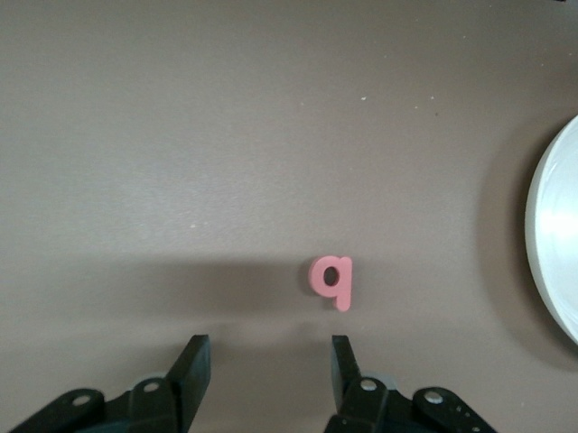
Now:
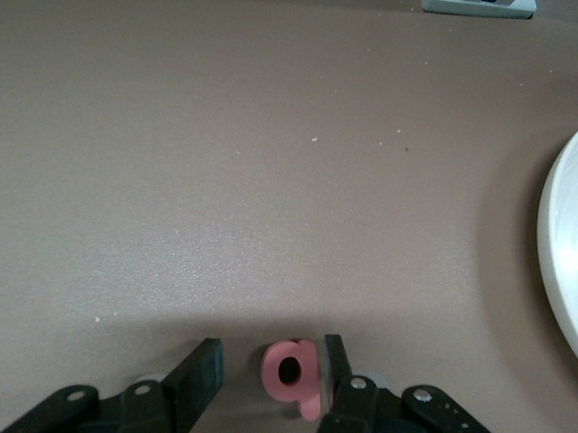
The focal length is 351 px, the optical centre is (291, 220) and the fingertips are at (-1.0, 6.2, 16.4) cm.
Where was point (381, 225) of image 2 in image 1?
[408, 175]
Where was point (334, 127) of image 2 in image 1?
[380, 89]
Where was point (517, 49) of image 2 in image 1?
[546, 30]
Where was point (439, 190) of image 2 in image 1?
[457, 151]
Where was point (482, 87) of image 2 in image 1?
[508, 64]
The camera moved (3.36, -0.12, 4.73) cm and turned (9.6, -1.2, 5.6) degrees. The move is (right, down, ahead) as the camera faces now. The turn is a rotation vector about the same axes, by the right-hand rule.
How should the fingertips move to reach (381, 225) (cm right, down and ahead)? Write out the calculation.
In image 1: (408, 175)
Lens distortion: small
With the camera's turn undone = (408, 175) rotated by (-9.6, 1.2, -5.6) degrees = (413, 222)
Parallax in x = 413 − 381 = 32 px
Pixels from centre = 413 − 291 = 122 px
Depth = (focal length × move right − pixels from centre × move ahead) / parallax = (351 × 3.36 − 122 × 4.73) / 32 = (1179.36 − 577.06) / 32 = 602.3 / 32 = 18.8 cm
Right of the camera = (x − centre x) × depth / focal length = (381 − 291) × 18.8 / 351 = 4.8 cm
Down from the camera = (y − centre y) × depth / focal length = (225 − 220) × 18.8 / 351 = 0.3 cm
Offset = (right, down, depth) − fingertips = (4.8, 0.3, 18.8) − (-1.0, 6.2, 16.4) = (5.8, -5.9, 2.4) cm
Between the fingers? no
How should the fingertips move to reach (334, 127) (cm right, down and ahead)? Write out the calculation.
In image 1: (380, 89)
Lens distortion: small
With the camera's turn undone = (380, 89) rotated by (-9.6, 1.2, -5.6) degrees = (374, 144)
Parallax in x = 374 − 334 = 40 px
Pixels from centre = 374 − 291 = 83 px
Depth = (focal length × move right − pixels from centre × move ahead) / parallax = (351 × 3.36 − 83 × 4.73) / 40 = (1179.36 − 392.59) / 40 = 786.77 / 40 = 19.7 cm
Right of the camera = (x − centre x) × depth / focal length = (334 − 291) × 19.7 / 351 = 2.4 cm
Down from the camera = (y − centre y) × depth / focal length = (127 − 220) × 19.7 / 351 = -5.2 cm
Offset = (right, down, depth) − fingertips = (2.4, -5.2, 19.7) − (-1.0, 6.2, 16.4) = (3.4, -11.4, 3.3) cm
Between the fingers? no
